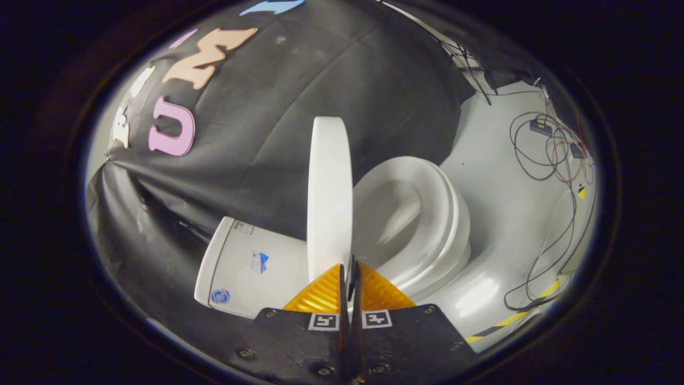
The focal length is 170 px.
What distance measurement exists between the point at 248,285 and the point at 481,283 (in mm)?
696

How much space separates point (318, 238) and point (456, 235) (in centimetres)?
22.2

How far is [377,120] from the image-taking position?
1.956 ft

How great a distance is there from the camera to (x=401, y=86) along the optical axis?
510 mm

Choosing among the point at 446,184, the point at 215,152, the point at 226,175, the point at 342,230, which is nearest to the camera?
the point at 342,230

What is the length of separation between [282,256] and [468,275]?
2.065ft

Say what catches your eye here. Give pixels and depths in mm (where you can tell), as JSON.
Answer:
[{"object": "seat", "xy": [427, 214], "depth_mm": 271}, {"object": "black cloth wall", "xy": [299, 96], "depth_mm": 496}, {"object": "white floor", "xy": [496, 187], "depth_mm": 497}, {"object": "white toilet lid", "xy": [329, 187]}, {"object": "tank", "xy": [251, 268], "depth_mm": 384}]

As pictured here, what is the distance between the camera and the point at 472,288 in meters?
0.398

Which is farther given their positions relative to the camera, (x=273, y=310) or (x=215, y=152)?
(x=215, y=152)

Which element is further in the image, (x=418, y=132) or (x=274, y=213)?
(x=274, y=213)

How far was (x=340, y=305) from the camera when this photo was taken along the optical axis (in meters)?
0.080

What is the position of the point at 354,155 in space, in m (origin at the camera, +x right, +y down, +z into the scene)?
(0.032, -0.201, 0.685)

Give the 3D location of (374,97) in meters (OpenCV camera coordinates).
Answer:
(0.101, -0.426, 0.532)

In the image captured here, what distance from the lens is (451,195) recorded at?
0.814 ft

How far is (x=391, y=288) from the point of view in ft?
0.317

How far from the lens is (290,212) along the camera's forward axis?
81.4 cm

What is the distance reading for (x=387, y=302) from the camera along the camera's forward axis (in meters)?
0.082

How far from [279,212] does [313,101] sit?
0.580 metres
